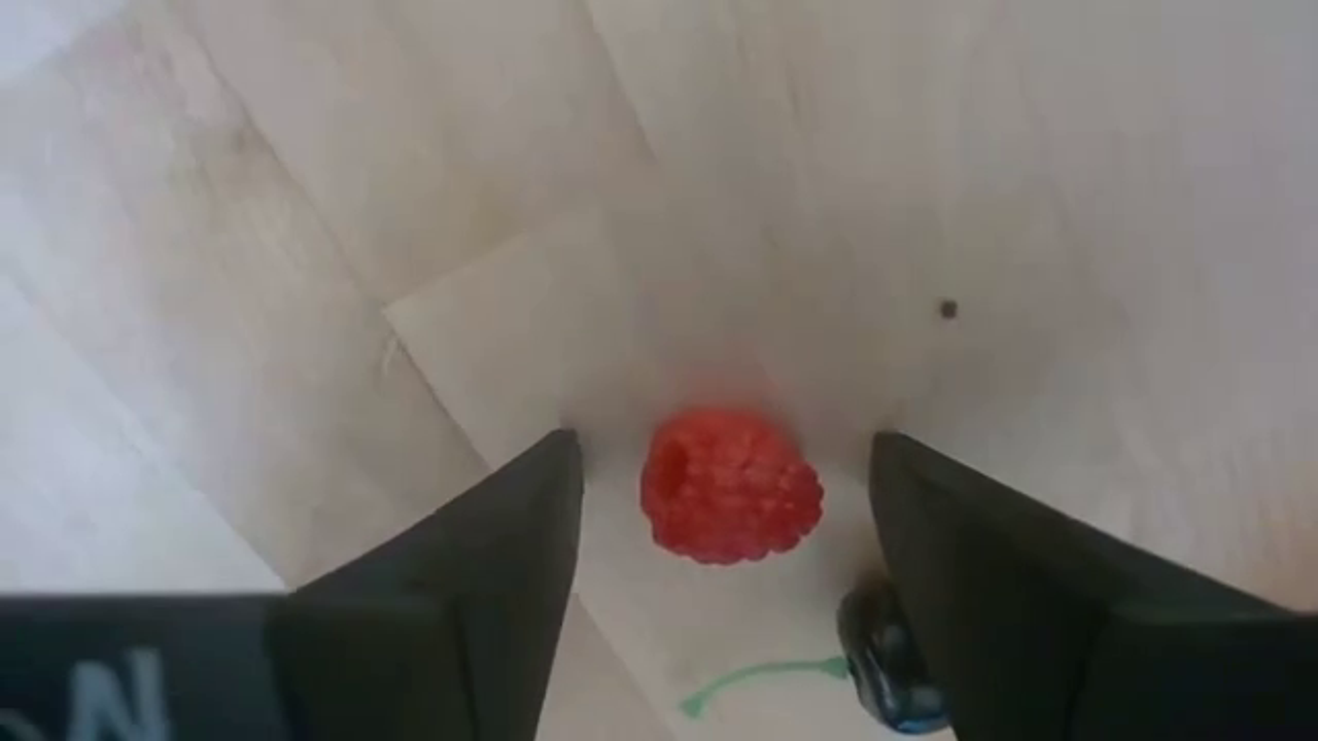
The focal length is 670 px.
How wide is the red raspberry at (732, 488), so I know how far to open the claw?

Just about 2.2 centimeters.

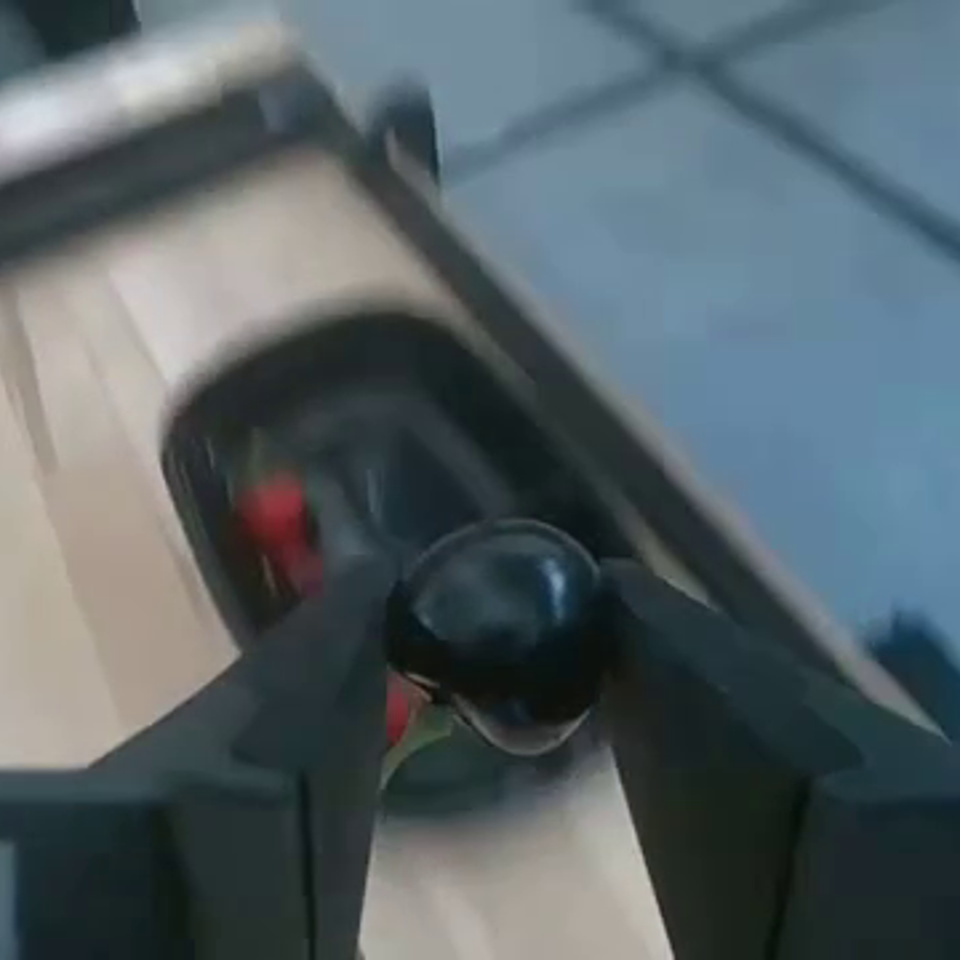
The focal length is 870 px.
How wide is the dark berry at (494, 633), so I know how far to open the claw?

Just about 2.4 centimeters.

